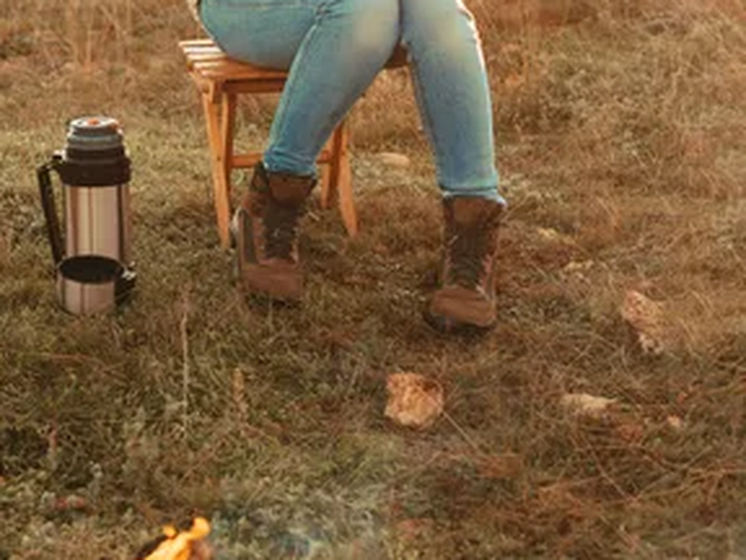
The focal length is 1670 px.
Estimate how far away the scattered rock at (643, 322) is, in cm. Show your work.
Edges: (626, 290), (663, 352)
Actual size ~ 19.3 cm
Apparent size = sqrt((663 - 626)**2 + (352 - 290)**2) = 72 px
Depth = focal length * actual size / apparent size = 1670 * 19.3 / 72 = 447.7 cm
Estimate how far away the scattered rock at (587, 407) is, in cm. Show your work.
Edges: (561, 401), (613, 409)
Actual size ~ 12.8 cm
Apparent size = sqrt((613 - 561)**2 + (409 - 401)**2) = 53 px
Depth = focal length * actual size / apparent size = 1670 * 12.8 / 53 = 403.3 cm
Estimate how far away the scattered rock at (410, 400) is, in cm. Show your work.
Edges: (384, 401), (444, 401)
Actual size ~ 14.8 cm
Apparent size = 444 - 384 = 60 px
Depth = focal length * actual size / apparent size = 1670 * 14.8 / 60 = 411.9 cm
